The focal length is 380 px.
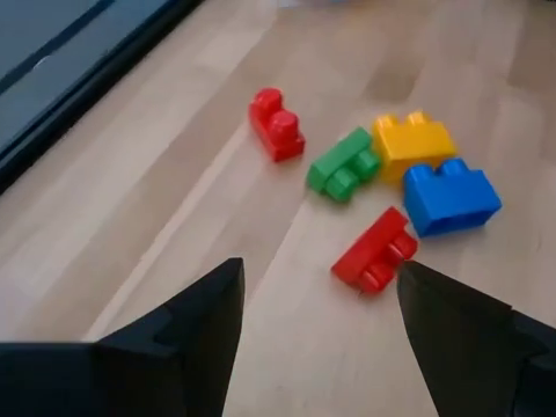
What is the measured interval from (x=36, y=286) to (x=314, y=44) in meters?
0.381

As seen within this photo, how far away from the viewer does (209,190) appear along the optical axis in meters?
0.337

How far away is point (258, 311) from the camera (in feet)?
0.926

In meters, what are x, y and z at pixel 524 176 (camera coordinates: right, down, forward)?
(0.236, -0.031, 0.357)

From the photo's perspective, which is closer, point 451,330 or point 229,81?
point 451,330

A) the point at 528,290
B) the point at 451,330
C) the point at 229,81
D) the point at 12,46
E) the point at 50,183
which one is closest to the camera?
the point at 451,330

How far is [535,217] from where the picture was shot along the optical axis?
33.4 cm

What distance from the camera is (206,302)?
7.5cm

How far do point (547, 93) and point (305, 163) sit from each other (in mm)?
297

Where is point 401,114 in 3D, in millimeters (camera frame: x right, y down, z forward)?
(130, -99, 395)

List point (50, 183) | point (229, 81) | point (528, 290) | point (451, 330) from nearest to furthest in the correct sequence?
point (451, 330), point (528, 290), point (50, 183), point (229, 81)

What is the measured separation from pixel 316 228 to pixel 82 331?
19.6 cm

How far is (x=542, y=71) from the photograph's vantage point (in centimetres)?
43.9

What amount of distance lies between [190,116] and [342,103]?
15.9cm

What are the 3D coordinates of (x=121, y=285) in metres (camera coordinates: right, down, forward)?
(-0.122, 0.060, 0.289)

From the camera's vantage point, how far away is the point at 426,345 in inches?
3.43

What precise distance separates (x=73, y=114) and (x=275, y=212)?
225 mm

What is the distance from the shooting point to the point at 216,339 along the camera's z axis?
7.7 cm

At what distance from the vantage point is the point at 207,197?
0.333 meters

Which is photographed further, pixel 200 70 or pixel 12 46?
pixel 12 46

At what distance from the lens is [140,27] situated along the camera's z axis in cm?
42.7

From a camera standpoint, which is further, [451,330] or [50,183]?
[50,183]

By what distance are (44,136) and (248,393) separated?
0.293 meters
